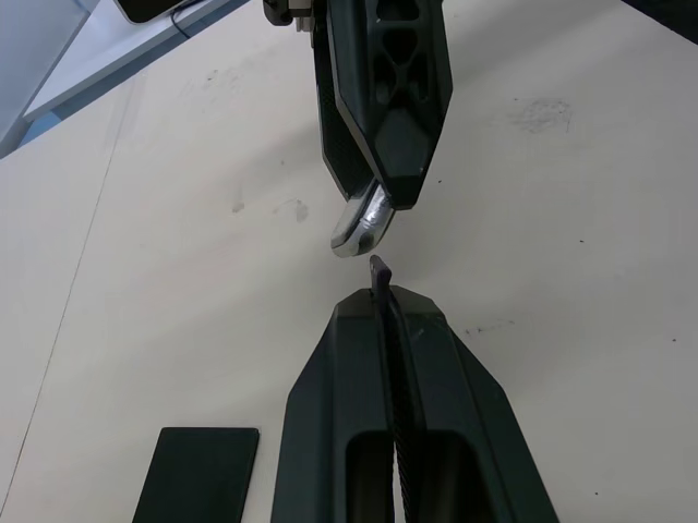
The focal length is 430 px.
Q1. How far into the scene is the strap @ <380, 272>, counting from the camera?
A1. 3.6in.

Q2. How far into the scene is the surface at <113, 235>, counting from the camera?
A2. 13.5in.

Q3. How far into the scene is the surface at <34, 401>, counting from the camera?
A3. 10.5in.

